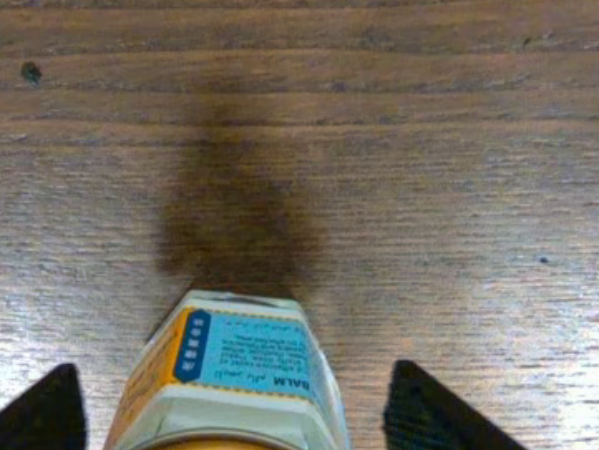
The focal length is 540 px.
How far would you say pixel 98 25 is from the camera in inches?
3.58

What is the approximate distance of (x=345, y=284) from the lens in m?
0.11

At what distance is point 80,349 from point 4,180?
0.04m

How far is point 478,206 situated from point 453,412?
1.73 inches

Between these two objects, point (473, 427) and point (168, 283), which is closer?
point (473, 427)

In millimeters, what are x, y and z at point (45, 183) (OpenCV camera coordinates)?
(-50, -8, 102)

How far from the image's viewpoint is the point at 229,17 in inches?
3.60

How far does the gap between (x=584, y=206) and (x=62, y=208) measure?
10.2cm

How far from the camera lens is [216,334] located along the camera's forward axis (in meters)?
0.09

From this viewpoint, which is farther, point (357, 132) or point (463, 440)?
point (357, 132)

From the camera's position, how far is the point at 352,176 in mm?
104

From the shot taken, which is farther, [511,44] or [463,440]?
[511,44]

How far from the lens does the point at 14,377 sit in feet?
0.39

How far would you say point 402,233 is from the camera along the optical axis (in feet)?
0.36

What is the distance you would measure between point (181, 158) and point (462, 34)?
55 millimetres

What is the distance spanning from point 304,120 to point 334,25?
17mm

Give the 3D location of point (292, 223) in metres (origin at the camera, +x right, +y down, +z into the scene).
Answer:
(-0.002, 0.000, 0.107)

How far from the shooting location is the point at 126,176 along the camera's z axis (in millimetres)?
102

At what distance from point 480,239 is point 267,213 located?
42mm

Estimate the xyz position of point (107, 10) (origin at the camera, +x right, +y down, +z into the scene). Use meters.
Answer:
(-0.034, -0.038, 0.090)

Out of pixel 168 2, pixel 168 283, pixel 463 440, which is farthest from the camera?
pixel 168 283

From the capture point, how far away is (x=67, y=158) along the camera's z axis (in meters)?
0.10

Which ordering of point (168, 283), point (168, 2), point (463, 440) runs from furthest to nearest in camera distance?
point (168, 283) → point (168, 2) → point (463, 440)
